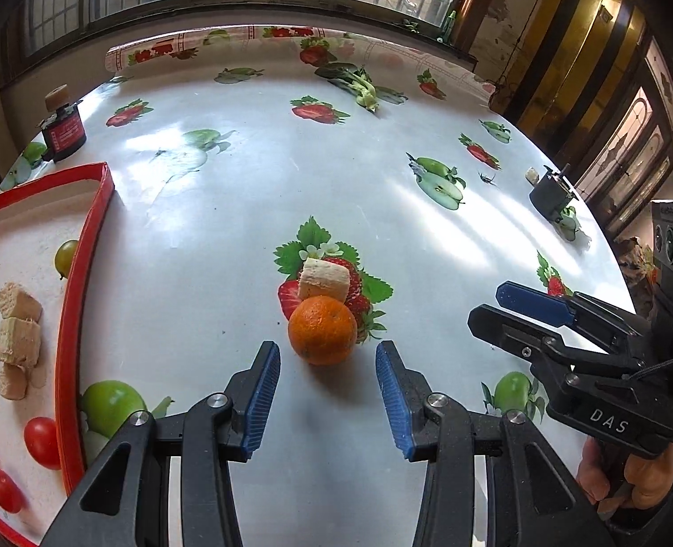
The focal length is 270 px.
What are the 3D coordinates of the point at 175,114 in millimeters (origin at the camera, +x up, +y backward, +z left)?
(202, -258, 200)

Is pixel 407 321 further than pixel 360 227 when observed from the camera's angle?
No

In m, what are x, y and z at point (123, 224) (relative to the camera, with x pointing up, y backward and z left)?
(0.039, -0.164, 0.165)

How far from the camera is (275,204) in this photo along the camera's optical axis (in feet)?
0.671

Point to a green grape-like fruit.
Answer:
(66,257)

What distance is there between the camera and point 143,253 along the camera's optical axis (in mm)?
156

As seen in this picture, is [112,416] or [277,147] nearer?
[112,416]

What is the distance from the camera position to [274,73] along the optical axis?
382mm

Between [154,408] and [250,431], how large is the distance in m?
0.087

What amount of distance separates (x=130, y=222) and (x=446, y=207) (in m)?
0.287

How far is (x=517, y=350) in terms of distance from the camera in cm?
11.0

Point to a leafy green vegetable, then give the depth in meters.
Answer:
[358,86], 0.355 meters

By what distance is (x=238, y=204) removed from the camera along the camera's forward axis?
0.646 feet

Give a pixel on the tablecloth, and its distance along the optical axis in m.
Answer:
(251, 199), 0.202 m

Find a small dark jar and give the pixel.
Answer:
[62, 127]

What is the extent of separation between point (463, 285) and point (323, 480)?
0.174 meters

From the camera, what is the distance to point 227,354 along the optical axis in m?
0.138

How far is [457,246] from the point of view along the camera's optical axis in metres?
0.228

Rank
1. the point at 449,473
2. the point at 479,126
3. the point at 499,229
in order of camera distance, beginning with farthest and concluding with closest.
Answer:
the point at 479,126 > the point at 499,229 > the point at 449,473

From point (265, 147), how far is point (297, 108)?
0.109 m

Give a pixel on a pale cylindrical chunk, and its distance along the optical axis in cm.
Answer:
[322,285], 15.2 cm

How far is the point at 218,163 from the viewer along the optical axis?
0.717ft

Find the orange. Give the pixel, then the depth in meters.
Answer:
(322,329), 0.127 meters
